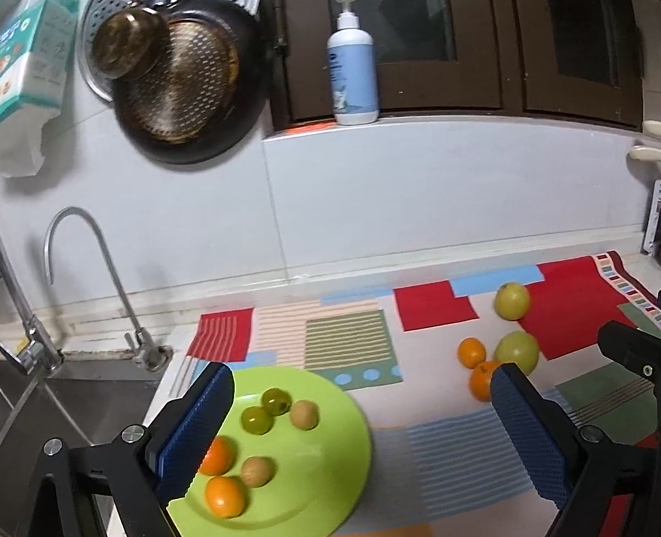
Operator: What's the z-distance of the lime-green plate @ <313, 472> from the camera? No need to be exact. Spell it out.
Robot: Twenty-four centimetres
